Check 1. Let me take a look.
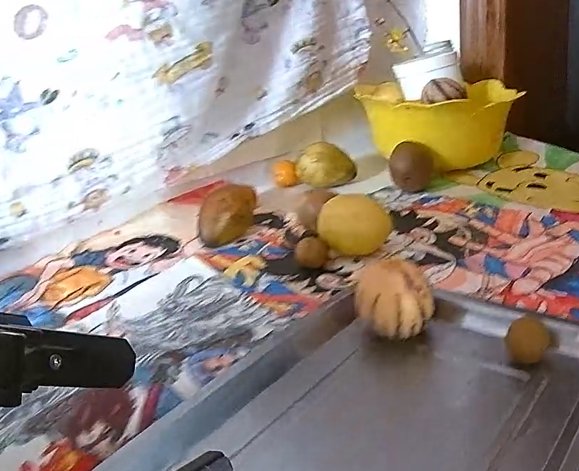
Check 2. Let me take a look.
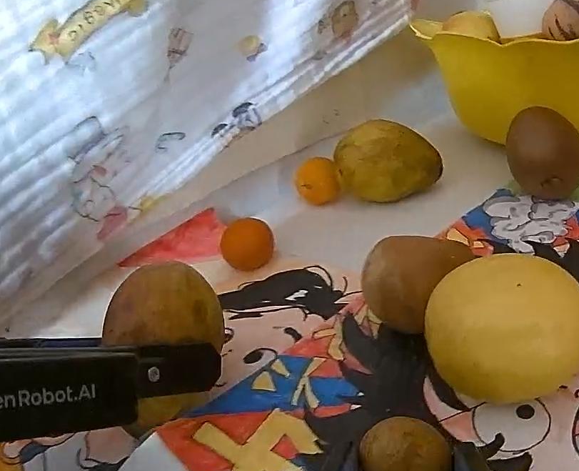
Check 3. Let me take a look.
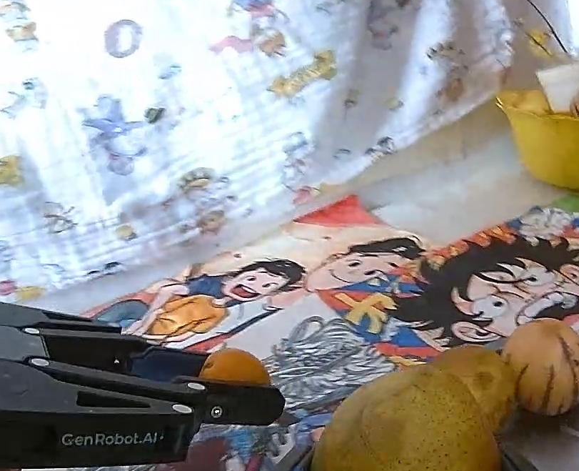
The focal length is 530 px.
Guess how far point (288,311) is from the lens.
16.4 in
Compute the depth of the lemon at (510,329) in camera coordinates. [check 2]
6.2 in
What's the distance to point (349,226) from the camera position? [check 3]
22.5 in
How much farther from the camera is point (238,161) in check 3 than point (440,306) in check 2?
12.5 in
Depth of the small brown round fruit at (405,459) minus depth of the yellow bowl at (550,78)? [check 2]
-7.0 in
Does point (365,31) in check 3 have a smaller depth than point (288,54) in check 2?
No
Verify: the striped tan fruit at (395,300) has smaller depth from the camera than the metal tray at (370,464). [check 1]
No
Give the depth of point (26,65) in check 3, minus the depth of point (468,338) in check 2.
9.6 in
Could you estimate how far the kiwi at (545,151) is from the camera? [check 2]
11.1 in
